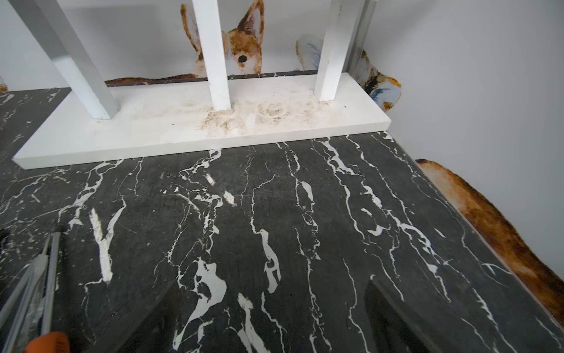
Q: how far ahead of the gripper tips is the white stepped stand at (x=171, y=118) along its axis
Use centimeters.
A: 21.1
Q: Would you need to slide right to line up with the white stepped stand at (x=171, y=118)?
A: No.
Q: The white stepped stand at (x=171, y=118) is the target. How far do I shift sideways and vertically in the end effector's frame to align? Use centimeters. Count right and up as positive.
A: -14.3, 3.6
